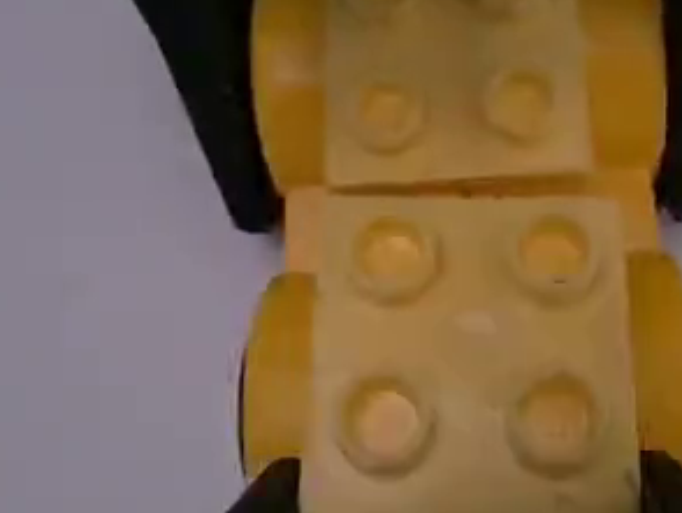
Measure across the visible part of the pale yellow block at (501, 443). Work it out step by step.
Physical size ≈ 3.2 cm
Edge pixels: (307, 443), (636, 443)
Size in pixels = 636 - 307 = 329 px
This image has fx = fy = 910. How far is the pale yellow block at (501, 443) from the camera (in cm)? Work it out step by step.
Depth = focal length · physical size / size in pixels = 910 · 3.2 / 329 = 8.9 cm
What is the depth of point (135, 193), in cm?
15.1
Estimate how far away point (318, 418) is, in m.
0.088
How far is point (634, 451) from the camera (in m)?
0.087
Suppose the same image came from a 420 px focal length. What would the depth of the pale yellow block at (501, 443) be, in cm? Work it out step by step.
Depth = focal length · physical size / size in pixels = 420 · 3.2 / 329 = 4.1 cm
